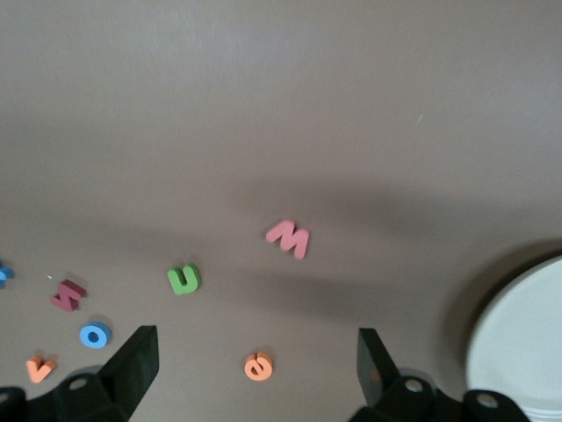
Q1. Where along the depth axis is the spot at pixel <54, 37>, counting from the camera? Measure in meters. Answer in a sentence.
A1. The spot at pixel <54, 37> has a depth from the camera of 0.251 m.

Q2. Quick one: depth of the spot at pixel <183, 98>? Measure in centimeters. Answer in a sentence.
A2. Relative to the camera, the spot at pixel <183, 98> sits at a depth of 26.0 cm.

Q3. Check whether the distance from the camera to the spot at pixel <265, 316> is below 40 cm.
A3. yes

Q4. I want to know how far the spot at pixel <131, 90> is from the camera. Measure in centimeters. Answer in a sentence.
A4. The estimated depth of the spot at pixel <131, 90> from the camera is 25.9 cm.

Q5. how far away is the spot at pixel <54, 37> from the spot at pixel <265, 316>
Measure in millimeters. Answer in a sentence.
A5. The spot at pixel <265, 316> and the spot at pixel <54, 37> are 279 mm apart.

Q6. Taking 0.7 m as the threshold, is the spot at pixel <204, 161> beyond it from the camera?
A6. no

